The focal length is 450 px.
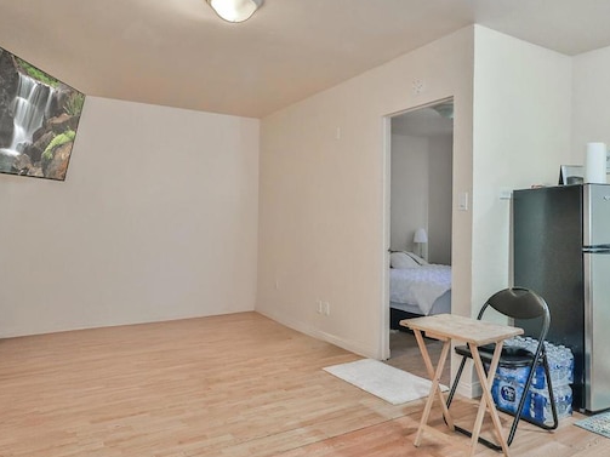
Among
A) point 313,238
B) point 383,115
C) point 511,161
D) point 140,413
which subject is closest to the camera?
point 140,413

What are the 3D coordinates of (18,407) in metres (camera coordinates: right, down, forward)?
(-1.84, 1.15, 2.83)

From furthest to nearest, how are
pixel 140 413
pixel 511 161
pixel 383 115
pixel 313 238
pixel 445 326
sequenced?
pixel 313 238
pixel 383 115
pixel 511 161
pixel 140 413
pixel 445 326

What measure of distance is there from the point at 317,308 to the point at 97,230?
104 inches

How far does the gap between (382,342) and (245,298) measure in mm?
2575

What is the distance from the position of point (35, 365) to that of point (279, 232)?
2.89 metres

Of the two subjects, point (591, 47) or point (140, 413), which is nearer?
point (140, 413)

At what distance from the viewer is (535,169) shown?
342cm

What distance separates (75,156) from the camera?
4959mm

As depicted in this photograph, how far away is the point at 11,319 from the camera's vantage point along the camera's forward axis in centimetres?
460

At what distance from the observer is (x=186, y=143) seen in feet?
18.2

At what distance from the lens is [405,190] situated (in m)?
7.06

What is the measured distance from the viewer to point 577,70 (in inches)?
143

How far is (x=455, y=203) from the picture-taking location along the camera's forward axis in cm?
322

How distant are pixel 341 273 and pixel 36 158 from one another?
108 inches

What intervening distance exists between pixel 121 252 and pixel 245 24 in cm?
318

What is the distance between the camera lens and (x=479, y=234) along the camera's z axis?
3092 mm

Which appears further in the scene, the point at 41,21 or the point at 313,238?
the point at 313,238

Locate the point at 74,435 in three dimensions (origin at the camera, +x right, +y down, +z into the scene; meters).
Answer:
(-1.29, 1.16, 2.46)

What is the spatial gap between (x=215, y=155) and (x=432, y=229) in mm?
3723

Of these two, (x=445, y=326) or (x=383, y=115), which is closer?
(x=445, y=326)

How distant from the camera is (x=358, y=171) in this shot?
417 cm

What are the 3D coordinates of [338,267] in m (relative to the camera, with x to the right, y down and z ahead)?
(0.34, 0.39, 4.43)
